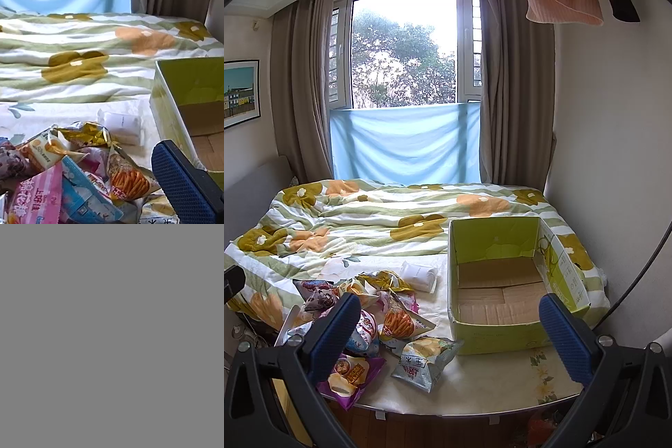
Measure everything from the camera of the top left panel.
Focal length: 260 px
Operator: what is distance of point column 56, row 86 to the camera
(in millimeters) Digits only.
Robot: 973
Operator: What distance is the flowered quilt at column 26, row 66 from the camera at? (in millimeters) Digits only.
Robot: 1067
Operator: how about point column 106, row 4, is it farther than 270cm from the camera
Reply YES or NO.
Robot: NO
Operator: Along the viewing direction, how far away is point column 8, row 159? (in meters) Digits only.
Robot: 0.425
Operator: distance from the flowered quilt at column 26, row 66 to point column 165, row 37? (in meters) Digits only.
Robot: 0.717
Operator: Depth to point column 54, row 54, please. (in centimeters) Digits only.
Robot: 112.9
